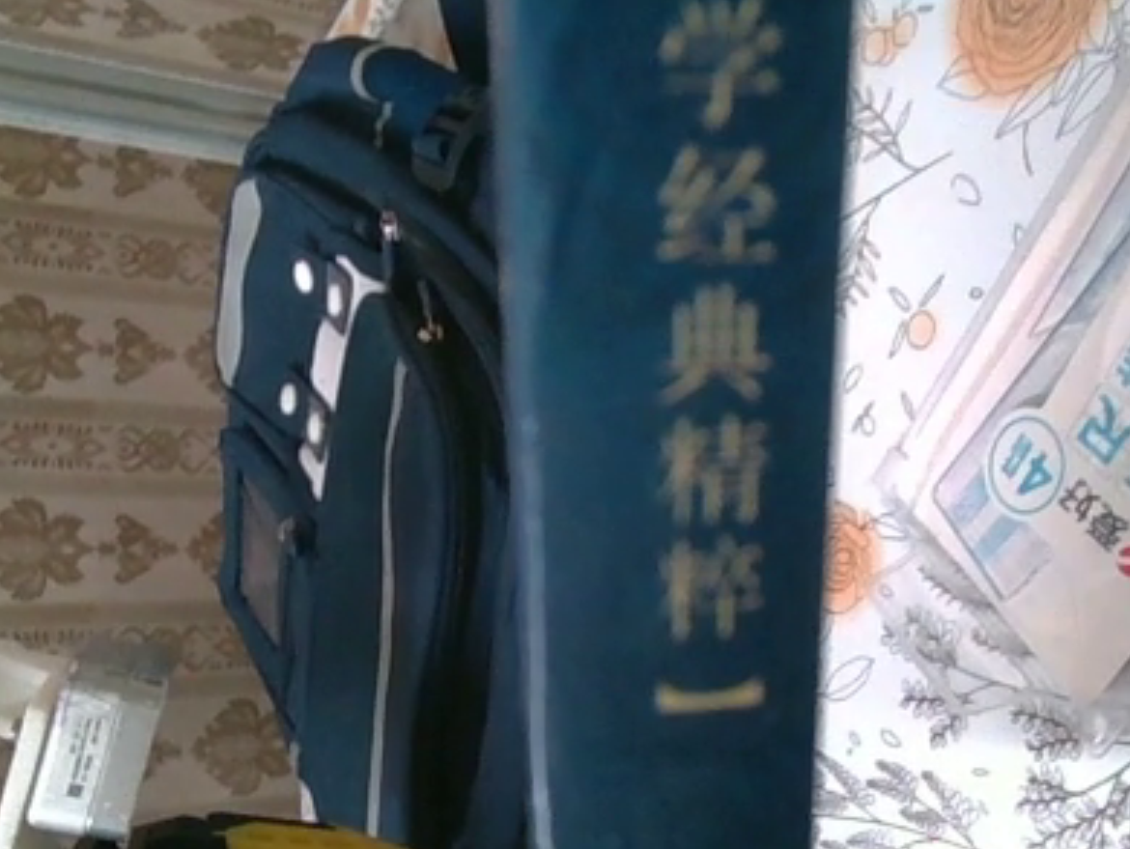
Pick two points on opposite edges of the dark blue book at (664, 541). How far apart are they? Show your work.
Real span ≈ 1.2 cm
Endpoints: (520, 541), (821, 541)
Span in the image = 821 - 520 = 301 px
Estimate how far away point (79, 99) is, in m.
0.770
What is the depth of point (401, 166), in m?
0.437
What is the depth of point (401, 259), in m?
0.437
